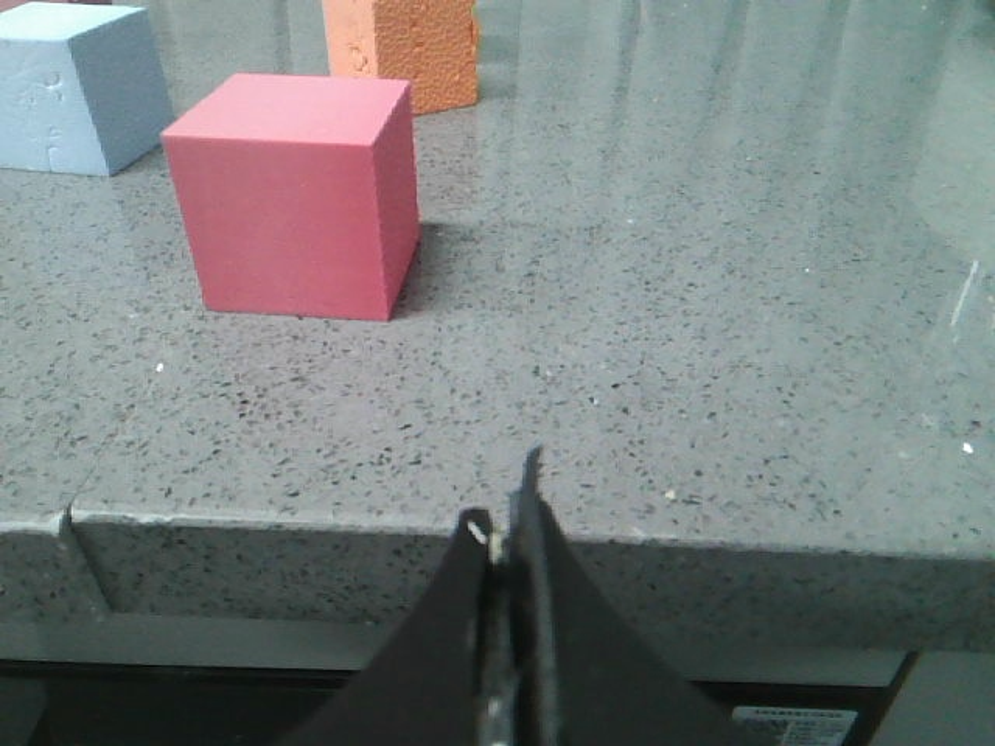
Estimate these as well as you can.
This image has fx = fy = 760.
Say whether the red cube located at (291, 167) is left of the gripper.
=> yes
Please give the three-axis offset from the jaws to the light blue block. [centimetres] Digits only. Count right and up and forward as positive.
=> (-17.6, 5.7, 24.2)
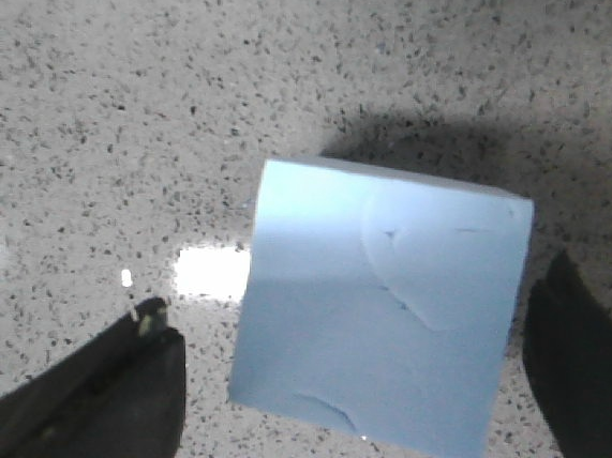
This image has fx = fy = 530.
Please give the three-axis offset from the jaws to the light blue block. [centimetres] Digits only. Count right and up and forward as positive.
=> (0.8, 1.3, 0.5)
